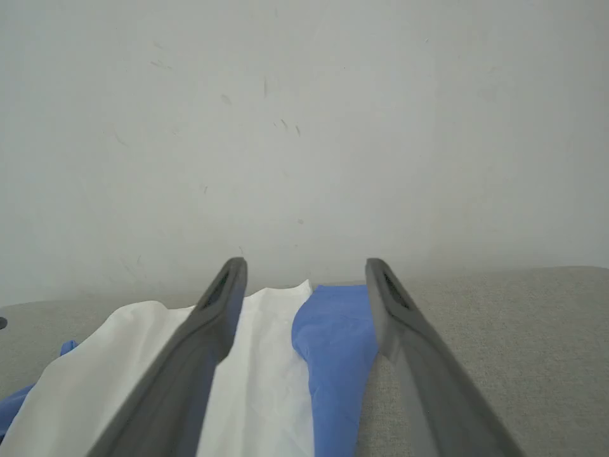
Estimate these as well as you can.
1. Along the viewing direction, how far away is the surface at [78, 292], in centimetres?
It's 71.7 centimetres away.
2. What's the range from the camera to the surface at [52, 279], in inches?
Estimated at 28.0 inches.
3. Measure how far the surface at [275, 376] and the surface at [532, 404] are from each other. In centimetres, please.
Roughly 21.4 centimetres in a straight line.
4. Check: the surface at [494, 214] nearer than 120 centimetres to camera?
yes
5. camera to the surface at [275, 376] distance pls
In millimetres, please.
I'd estimate 298 millimetres.
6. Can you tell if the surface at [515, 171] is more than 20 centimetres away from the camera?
yes
